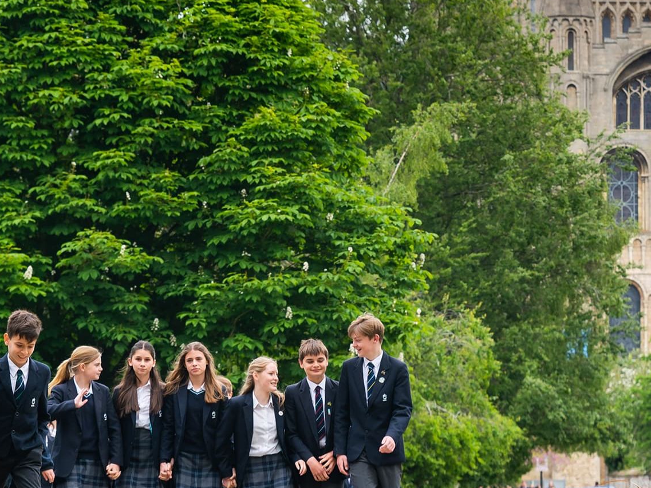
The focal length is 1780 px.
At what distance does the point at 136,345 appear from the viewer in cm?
1378

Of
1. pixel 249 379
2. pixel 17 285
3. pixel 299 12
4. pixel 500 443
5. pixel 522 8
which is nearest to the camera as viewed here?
pixel 249 379

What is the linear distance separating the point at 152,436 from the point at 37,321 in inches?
102

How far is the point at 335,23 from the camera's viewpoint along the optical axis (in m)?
47.5

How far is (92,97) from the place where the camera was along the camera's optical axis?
26.7 m

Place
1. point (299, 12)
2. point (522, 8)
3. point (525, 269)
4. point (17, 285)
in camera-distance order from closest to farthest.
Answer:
point (17, 285), point (299, 12), point (525, 269), point (522, 8)

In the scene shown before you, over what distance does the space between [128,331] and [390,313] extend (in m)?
4.87

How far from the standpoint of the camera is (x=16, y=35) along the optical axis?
27586 millimetres

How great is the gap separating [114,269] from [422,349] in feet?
43.3

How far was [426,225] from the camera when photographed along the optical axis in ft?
157

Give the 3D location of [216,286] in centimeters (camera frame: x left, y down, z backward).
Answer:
(159, 63, -2605)

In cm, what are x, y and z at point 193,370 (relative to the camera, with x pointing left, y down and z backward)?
(103, 99, -1388)

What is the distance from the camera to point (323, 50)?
30.1m

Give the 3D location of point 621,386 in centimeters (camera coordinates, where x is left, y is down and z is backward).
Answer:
(-1258, 606, -7699)

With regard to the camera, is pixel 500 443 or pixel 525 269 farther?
pixel 525 269

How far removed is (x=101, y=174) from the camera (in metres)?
26.1

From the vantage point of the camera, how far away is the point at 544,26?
2254 inches

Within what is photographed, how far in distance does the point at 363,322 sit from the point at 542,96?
37.9 meters

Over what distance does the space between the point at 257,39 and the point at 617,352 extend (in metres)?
25.2

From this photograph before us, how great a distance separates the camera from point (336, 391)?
13.8 meters

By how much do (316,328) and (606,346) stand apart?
2469 centimetres

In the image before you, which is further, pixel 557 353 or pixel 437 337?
pixel 557 353
